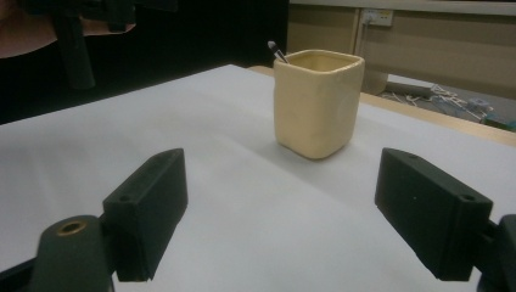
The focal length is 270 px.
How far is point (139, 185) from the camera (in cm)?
7.2
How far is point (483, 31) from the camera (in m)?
1.168
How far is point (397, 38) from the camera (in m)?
1.423
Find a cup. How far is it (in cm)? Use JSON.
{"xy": [318, 82], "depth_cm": 26.7}
